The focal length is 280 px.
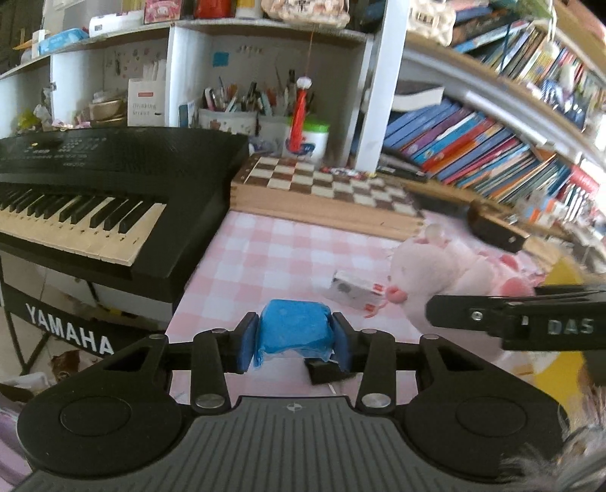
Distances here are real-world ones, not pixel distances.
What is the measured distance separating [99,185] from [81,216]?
7.3 centimetres

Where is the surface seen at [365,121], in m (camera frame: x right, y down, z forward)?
(0.127, -0.225, 0.444)

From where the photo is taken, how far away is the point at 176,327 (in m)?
0.235

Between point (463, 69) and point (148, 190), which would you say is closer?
point (148, 190)

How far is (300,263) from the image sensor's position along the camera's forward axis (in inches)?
13.08

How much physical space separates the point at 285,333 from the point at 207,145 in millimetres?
425

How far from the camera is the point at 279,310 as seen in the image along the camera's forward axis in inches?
5.47

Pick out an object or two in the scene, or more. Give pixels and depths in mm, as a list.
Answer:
- pink-and-white checked tablecloth [288, 250]: 349 mm
- small blue plastic-wrapped block [293, 327]: 130 mm
- black electronic keyboard [114, 182]: 370 mm

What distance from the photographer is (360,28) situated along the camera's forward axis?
39.8 cm

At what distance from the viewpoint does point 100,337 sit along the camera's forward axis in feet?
1.926

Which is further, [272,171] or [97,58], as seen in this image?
[97,58]

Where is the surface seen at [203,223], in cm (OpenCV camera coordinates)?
(-11.0, -3.4, 33.8)

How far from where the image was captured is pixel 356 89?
0.480 meters

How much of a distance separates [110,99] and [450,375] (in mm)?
867

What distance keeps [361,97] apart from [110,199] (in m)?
0.469

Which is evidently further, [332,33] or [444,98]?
[444,98]

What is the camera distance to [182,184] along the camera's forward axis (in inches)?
14.76

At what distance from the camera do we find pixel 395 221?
38.9cm
